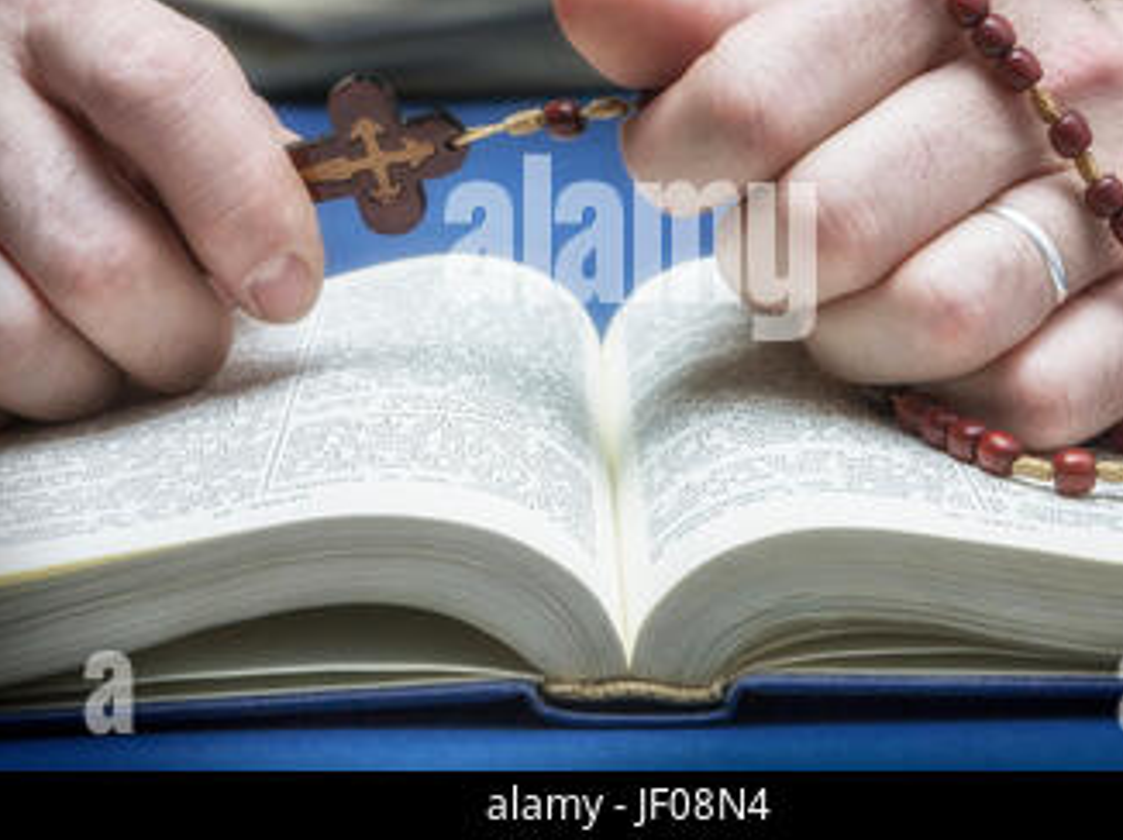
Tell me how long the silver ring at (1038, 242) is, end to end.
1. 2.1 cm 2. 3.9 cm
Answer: 1
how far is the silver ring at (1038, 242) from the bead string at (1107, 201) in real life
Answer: 1.7 cm
